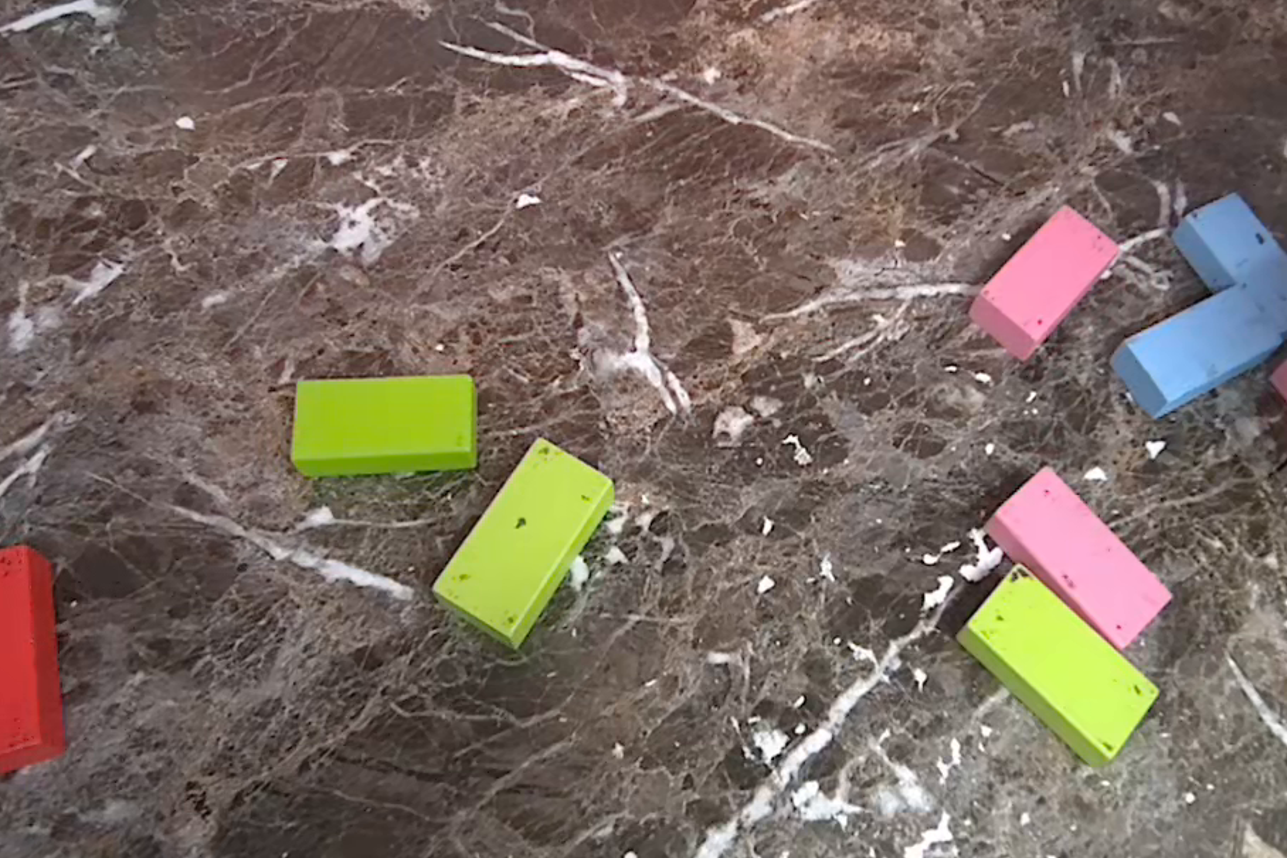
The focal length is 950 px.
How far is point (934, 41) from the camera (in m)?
0.437
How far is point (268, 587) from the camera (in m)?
0.311
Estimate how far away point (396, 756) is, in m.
0.295
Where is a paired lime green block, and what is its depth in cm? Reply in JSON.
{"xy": [1028, 637], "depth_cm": 31.6}
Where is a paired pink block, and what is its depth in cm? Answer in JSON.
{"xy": [1066, 253], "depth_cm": 38.0}
